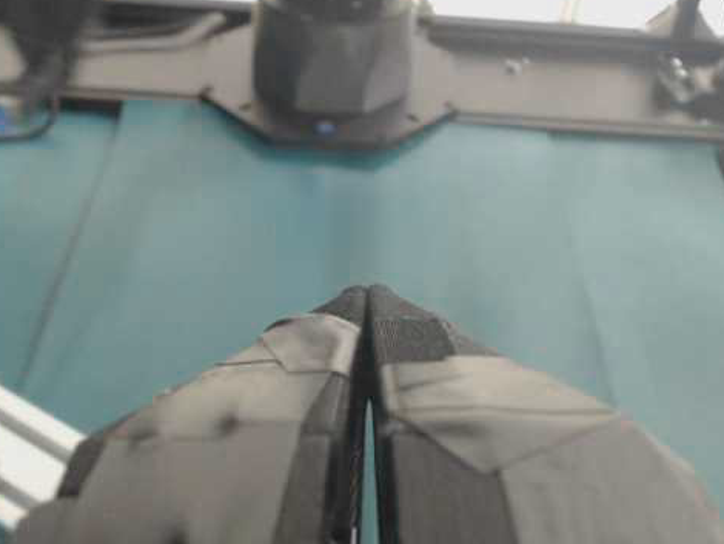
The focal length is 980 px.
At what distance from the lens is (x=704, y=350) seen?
597 millimetres

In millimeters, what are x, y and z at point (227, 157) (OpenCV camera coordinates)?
(-100, -85, 730)

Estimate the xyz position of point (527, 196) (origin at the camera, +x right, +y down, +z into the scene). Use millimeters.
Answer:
(122, -55, 719)

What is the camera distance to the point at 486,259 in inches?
25.64

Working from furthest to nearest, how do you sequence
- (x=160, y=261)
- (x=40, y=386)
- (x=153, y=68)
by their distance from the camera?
(x=153, y=68), (x=160, y=261), (x=40, y=386)

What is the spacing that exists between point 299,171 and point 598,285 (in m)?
0.23

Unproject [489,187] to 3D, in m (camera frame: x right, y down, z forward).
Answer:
(0.094, -0.063, 0.725)

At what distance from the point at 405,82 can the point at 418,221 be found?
17.0 centimetres

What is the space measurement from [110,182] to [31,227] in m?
0.07

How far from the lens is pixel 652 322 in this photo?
0.61 m

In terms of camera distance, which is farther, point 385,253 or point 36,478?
point 385,253

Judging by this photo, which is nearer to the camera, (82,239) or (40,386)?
(40,386)

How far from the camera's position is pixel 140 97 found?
0.79 m

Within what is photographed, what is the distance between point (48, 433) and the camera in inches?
18.71

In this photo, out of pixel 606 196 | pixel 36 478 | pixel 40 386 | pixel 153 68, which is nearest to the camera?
pixel 36 478

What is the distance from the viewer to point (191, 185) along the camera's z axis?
69.7cm

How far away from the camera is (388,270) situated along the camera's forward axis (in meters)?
0.63

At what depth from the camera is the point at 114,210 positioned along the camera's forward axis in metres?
0.67

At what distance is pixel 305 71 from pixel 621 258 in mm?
280

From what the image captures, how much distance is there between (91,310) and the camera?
1.911 ft

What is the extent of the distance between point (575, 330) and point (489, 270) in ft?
0.24

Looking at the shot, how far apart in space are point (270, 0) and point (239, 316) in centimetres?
28.6

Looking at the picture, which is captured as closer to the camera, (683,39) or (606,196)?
(606,196)
